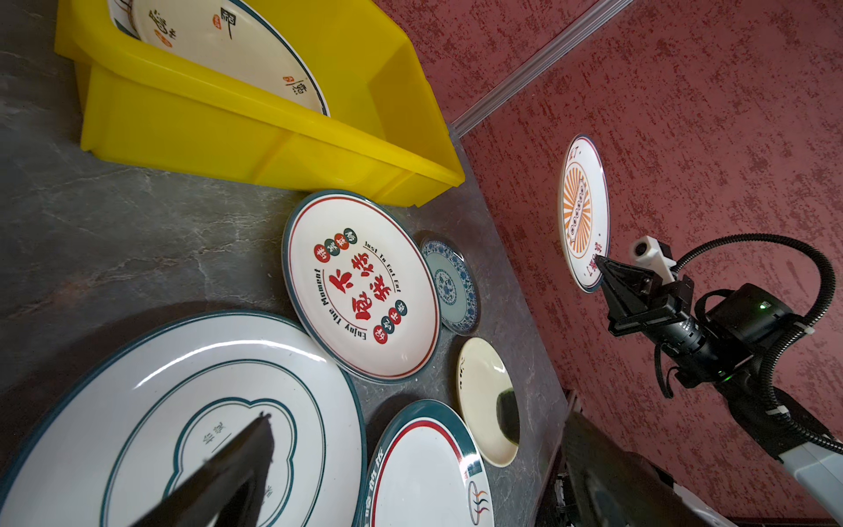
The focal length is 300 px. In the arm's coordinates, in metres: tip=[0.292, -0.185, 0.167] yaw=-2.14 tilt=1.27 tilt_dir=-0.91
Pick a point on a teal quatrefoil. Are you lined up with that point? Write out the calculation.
Teal quatrefoil: at (195, 432)
Going straight down, the gripper lands at: (221, 471)
Gap right in the picture ≈ -0.022 m
Gap up in the picture ≈ 0.016 m
Picture right, in the arm's axes = (cos(yaw), sin(yaw)) = (cos(-2.14), sin(-2.14)) = (-0.539, -0.842)
Picture up, in the arm's axes = (-sin(yaw), cos(yaw)) = (0.842, -0.539)
Move = gap right · picture right + gap up · picture up = -0.022 · (-0.539, -0.842) + 0.016 · (0.842, -0.539) = (0.025, 0.010) m
Goal = tip + move = (0.292, -0.185) + (0.025, 0.010) = (0.317, -0.175) m
Distance to move = √(0.025² + 0.010²) = 0.027 m
Lined up (within 0.02 m)? 0.027 ≥ 0.02, so no
